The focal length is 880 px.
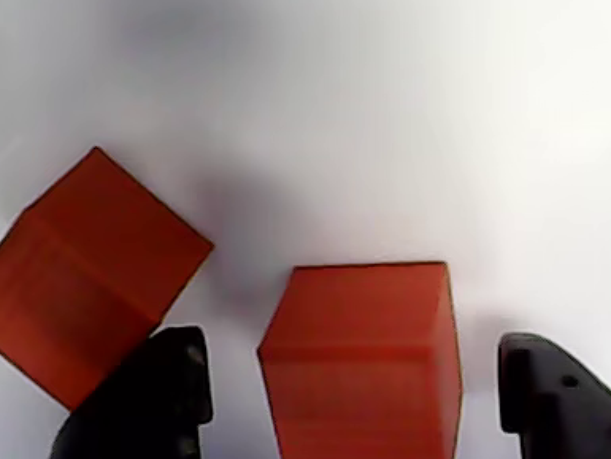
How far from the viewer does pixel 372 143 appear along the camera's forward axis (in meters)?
0.103

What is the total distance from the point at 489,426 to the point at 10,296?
0.219 feet

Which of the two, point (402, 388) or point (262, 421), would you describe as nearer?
point (402, 388)

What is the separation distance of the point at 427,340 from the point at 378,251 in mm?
19

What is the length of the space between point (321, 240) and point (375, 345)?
21mm

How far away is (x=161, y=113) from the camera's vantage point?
0.357 ft

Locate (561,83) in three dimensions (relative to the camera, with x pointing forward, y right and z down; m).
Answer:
(0.093, 0.028, -0.016)

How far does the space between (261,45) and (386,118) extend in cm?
1.7

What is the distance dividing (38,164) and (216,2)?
0.122ft

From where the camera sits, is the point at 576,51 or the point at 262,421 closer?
the point at 576,51

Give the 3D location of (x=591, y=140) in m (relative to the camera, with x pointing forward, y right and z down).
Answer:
(0.095, 0.032, -0.010)

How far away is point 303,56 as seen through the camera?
10.0 cm

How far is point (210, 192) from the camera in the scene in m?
0.112

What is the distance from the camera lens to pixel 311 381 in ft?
0.316

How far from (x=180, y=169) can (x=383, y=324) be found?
0.112 ft

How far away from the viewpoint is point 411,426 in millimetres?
95

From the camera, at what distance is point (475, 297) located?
0.357 ft

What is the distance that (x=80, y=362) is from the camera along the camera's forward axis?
10.2 cm

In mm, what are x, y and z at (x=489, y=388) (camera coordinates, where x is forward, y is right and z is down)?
(114, 25, 22)

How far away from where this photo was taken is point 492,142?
0.323 ft
